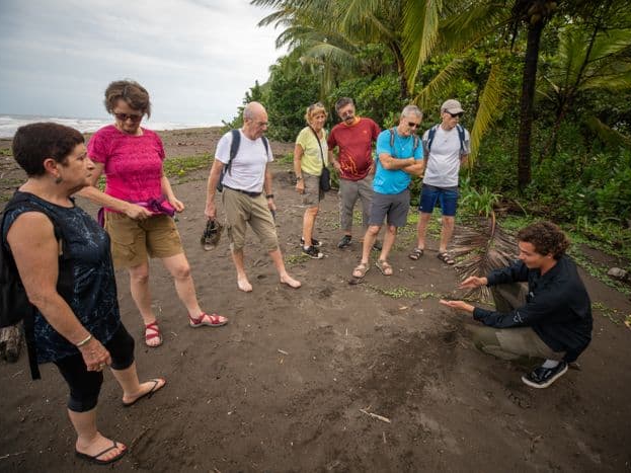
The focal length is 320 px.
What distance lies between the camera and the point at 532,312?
220 centimetres

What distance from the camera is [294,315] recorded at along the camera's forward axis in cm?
343

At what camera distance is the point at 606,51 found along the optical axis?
22.7 ft

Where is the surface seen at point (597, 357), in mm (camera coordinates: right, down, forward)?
(2523, 1079, 2704)

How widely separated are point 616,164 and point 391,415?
738 cm

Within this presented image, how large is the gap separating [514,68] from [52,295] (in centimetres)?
879

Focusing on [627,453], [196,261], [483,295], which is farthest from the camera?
[196,261]

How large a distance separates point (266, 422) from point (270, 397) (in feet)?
0.72

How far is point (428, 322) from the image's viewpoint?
3222 millimetres

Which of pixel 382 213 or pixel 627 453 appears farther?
pixel 382 213

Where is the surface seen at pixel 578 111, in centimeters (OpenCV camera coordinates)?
(747, -353, 858)

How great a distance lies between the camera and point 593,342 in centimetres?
287

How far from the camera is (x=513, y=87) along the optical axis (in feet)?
23.9

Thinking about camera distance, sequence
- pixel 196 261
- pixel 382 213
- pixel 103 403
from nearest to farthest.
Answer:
pixel 103 403
pixel 382 213
pixel 196 261

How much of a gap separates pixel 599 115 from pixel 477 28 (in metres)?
5.03

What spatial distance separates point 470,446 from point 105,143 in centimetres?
327

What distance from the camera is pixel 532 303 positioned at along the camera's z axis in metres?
2.22

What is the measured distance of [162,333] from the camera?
3195 millimetres

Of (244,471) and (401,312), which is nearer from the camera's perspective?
(244,471)

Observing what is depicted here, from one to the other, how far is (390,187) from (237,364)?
250cm

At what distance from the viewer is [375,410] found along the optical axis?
231 cm

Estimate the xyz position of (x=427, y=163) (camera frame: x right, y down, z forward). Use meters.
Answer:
(1.52, -0.98, 4.19)

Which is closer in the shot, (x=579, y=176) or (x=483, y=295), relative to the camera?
(x=483, y=295)
